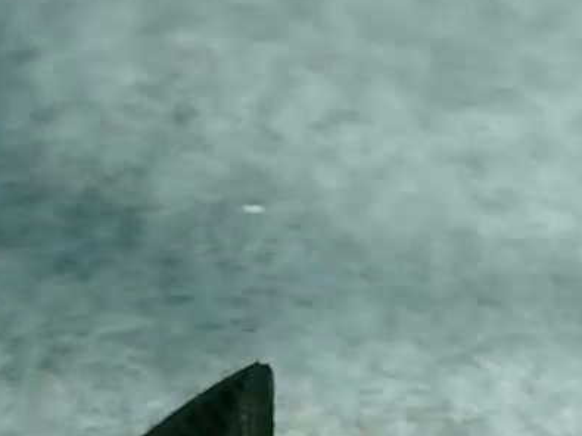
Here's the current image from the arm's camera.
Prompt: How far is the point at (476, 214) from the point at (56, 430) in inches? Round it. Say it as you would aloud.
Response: Four inches

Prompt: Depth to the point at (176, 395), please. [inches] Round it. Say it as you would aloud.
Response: Five inches

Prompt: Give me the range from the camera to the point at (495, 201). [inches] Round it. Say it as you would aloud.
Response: Four inches

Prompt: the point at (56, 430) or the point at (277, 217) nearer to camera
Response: The point at (277, 217)

